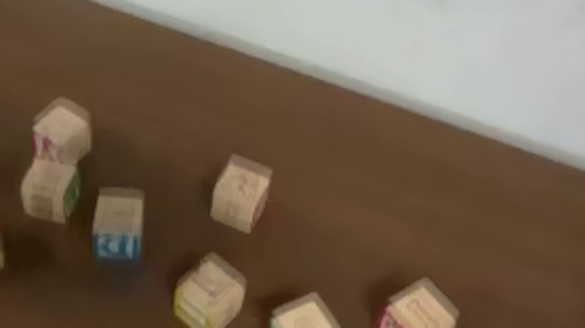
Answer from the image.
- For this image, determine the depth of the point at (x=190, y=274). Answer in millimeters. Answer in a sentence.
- It's roughly 431 mm from the lens.
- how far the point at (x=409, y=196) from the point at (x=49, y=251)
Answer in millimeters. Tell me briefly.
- Roughly 264 mm.
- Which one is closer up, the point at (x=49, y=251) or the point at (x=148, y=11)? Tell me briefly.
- Looks like the point at (x=49, y=251).
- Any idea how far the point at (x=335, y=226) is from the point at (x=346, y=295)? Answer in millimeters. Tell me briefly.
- Roughly 57 mm.
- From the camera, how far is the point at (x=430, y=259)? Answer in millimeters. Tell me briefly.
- 494 mm from the camera.
